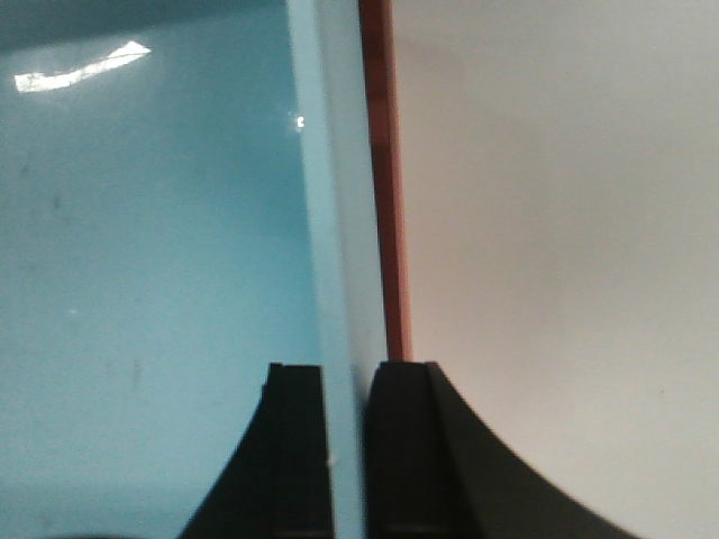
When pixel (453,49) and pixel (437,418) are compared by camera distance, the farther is pixel (453,49).
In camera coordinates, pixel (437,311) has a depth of 28cm.
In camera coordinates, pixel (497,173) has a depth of 27cm.
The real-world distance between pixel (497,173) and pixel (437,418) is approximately 19cm.
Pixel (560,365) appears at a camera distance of 27cm.
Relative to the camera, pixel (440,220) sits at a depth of 27cm.
